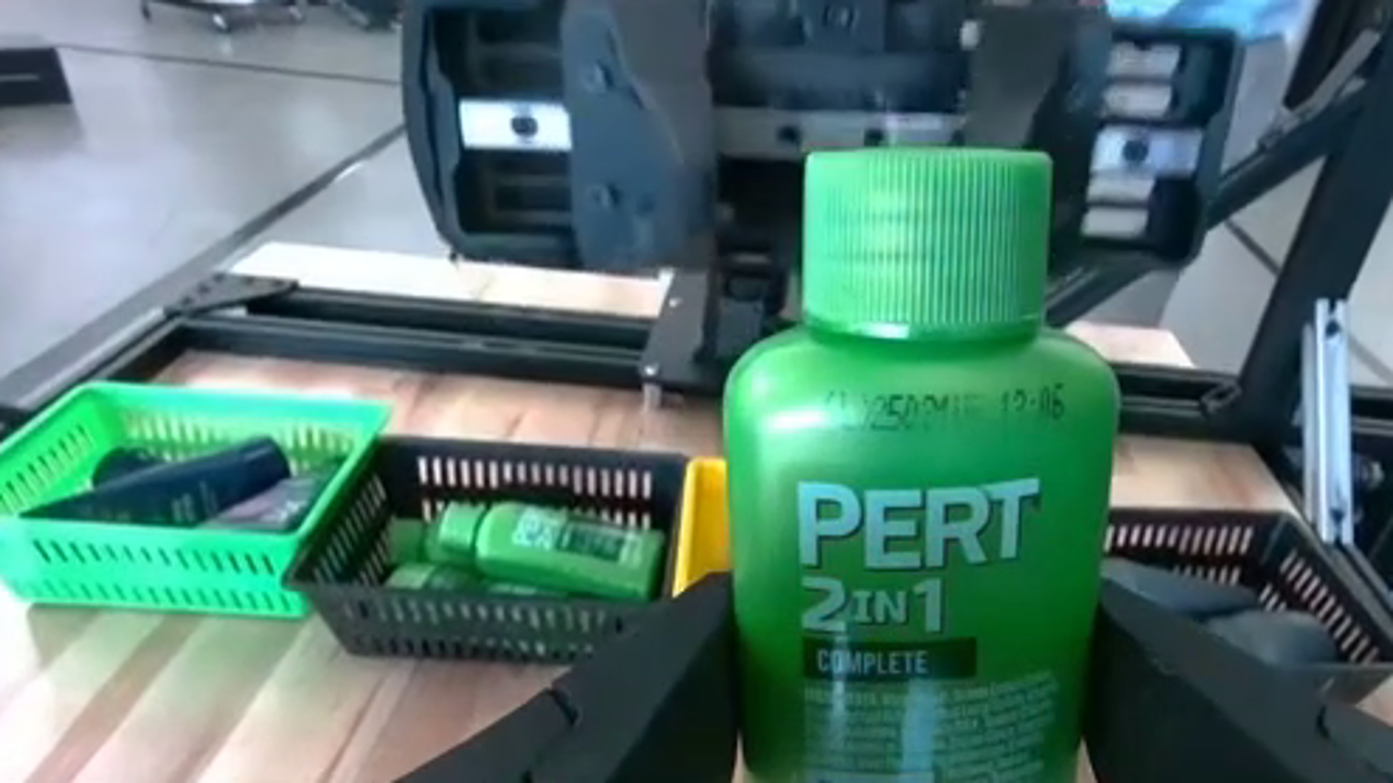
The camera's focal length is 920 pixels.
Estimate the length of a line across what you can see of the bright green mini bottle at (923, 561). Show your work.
Actual size ≈ 3.6 cm
Opposite edges: (735, 561), (1096, 561)
Size in the image = 1096 - 735 = 361 px
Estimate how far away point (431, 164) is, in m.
0.205
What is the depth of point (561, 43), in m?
0.199
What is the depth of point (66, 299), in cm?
237.8
